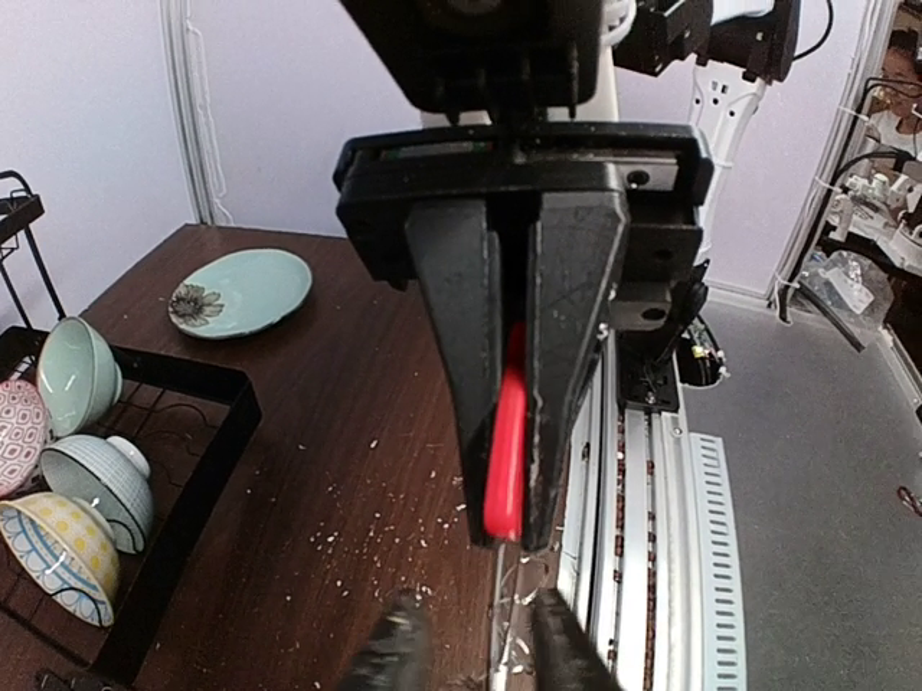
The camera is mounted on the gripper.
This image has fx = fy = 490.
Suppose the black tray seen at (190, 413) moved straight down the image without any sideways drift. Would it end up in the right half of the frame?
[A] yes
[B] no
[B] no
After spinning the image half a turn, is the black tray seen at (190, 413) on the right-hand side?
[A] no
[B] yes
[B] yes
